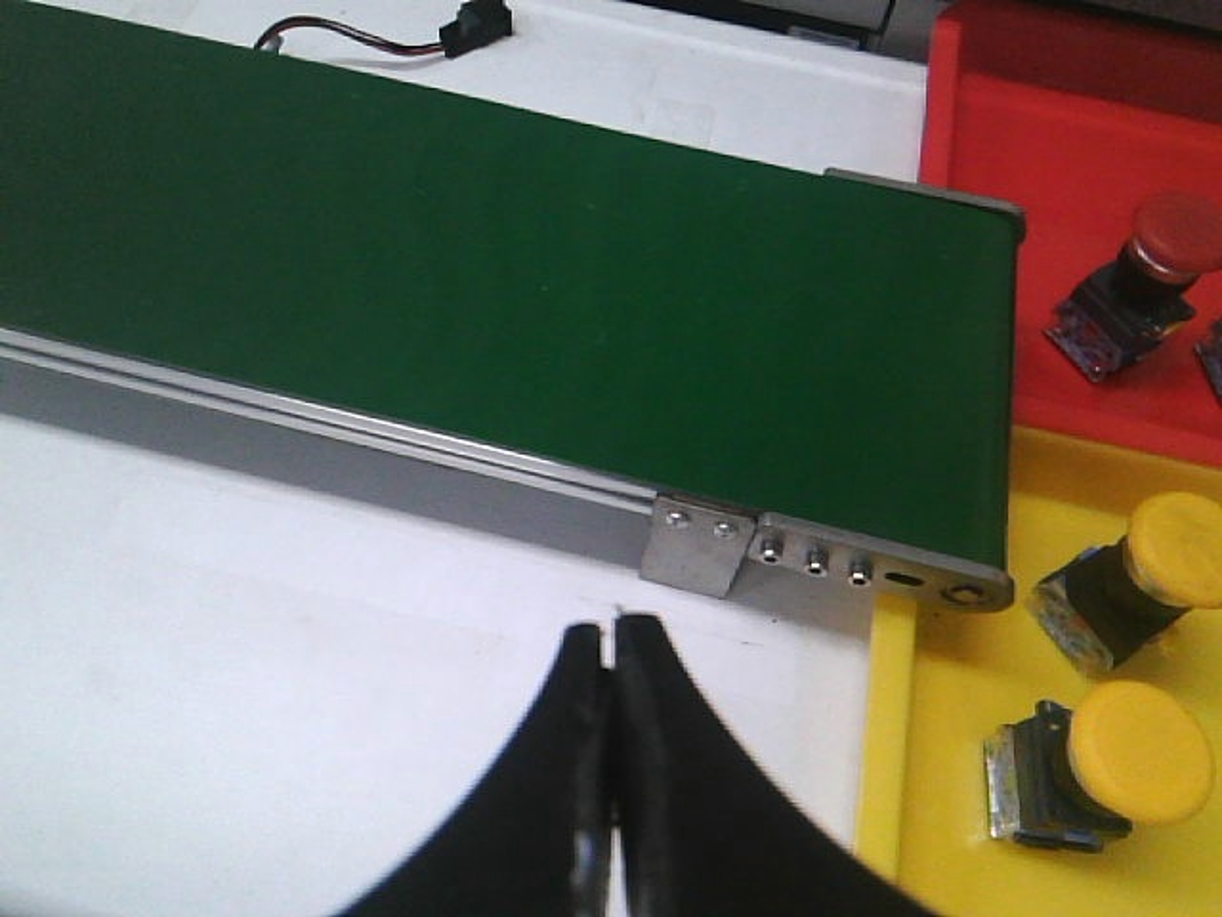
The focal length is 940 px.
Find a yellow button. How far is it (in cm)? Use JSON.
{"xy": [1138, 749], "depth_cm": 25.3}
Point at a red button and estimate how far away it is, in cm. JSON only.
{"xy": [1177, 224], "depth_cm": 34.9}
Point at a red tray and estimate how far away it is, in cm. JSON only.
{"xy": [1072, 115], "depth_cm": 48.8}
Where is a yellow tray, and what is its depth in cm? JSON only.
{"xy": [951, 677], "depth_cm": 33.8}
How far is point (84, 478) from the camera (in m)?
0.36
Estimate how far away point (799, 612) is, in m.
0.35
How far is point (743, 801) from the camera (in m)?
0.07
